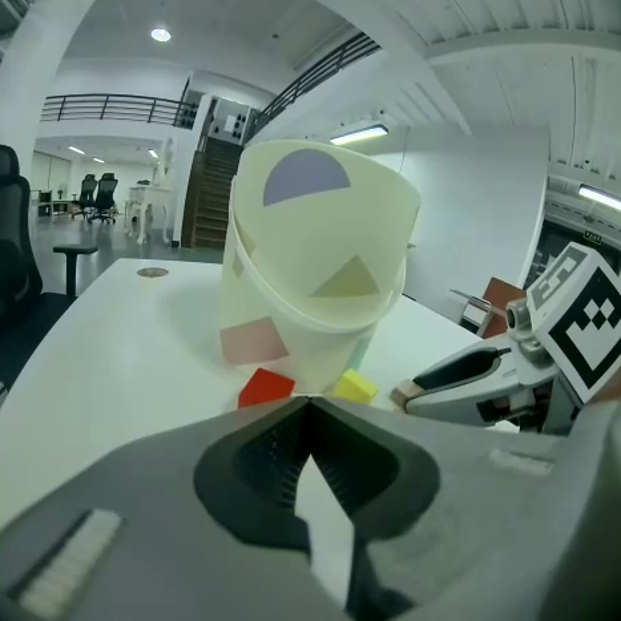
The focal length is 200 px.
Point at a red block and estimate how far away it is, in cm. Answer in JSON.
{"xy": [265, 386], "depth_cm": 12.8}
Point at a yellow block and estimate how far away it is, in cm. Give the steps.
Pixel: (355, 383)
Edge pixels: (339, 379), (371, 401)
Size in pixels = √((371 − 339)² + (401 − 379)²) = 39 px
Actual size ≈ 3.0 cm
Distance = focal length × actual size / size in pixels = 200 × 3.0 / 39 = 15.4 cm
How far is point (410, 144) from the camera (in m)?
2.23
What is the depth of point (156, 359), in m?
0.15
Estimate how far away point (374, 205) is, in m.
0.11
